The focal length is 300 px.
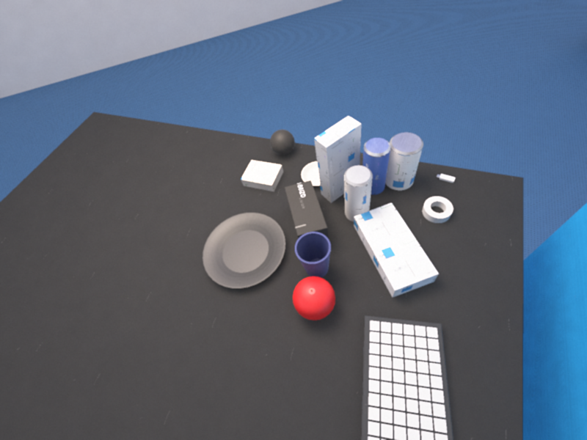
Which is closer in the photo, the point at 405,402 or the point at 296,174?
the point at 405,402

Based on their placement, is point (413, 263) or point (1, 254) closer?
point (413, 263)

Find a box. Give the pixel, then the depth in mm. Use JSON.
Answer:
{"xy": [394, 250], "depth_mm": 584}

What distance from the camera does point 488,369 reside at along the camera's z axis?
0.49 meters

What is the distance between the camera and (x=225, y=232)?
703mm

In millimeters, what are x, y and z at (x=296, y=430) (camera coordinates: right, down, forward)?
(4, 337, 484)

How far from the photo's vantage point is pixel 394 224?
614mm

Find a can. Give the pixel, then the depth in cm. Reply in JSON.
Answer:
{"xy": [357, 191], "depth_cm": 57.9}

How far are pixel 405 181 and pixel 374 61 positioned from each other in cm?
214.3

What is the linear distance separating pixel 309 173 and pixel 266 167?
11.0cm

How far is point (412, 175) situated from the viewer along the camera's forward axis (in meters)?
0.67

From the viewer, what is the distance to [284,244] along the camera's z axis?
652 millimetres

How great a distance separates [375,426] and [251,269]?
35.4 cm

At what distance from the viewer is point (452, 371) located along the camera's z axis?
1.622 ft

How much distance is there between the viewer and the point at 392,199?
696 mm

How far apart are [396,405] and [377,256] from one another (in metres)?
0.25

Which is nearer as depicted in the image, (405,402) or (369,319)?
(405,402)

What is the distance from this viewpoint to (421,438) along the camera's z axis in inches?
17.44

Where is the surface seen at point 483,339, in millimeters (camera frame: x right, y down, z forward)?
(322, 203, 513)
